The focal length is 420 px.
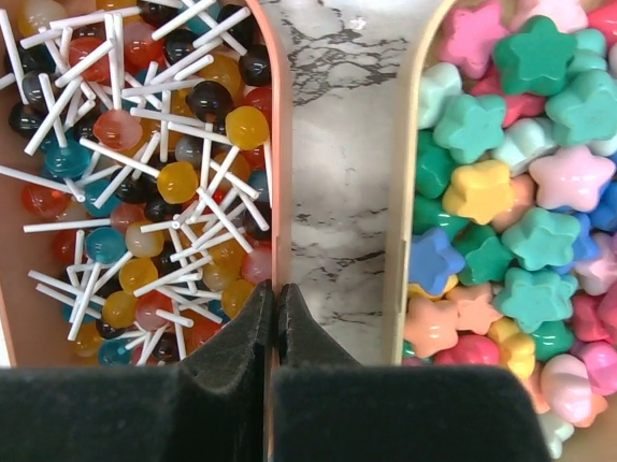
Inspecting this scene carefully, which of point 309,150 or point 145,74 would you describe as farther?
point 309,150

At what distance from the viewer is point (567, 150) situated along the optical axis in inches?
5.47

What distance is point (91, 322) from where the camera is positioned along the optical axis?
0.562ft

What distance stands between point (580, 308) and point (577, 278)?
1.2 cm

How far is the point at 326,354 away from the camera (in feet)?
0.28

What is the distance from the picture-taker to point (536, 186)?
15.0cm

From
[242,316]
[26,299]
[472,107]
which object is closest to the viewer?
[242,316]

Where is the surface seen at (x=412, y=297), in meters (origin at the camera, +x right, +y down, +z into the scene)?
(0.039, 0.025, 0.160)

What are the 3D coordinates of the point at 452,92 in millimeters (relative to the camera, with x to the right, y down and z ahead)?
(46, -45, 138)

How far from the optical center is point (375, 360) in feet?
0.63

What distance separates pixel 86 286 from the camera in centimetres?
16.0

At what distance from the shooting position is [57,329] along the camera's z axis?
0.17 meters

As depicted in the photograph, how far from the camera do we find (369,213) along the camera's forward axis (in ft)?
0.57

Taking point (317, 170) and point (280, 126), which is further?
point (317, 170)

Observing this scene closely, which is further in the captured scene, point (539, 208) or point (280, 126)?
point (539, 208)

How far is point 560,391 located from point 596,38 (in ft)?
0.41

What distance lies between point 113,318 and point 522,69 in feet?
0.55

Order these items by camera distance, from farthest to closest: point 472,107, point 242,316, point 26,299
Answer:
point 26,299
point 472,107
point 242,316

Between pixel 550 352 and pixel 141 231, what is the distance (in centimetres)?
16.3

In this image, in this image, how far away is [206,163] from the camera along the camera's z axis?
0.14 meters

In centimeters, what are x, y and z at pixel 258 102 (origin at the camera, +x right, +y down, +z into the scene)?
(-1.7, -4.4, 14.3)

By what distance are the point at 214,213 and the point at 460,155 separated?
0.286 feet

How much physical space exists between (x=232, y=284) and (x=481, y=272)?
3.62 inches
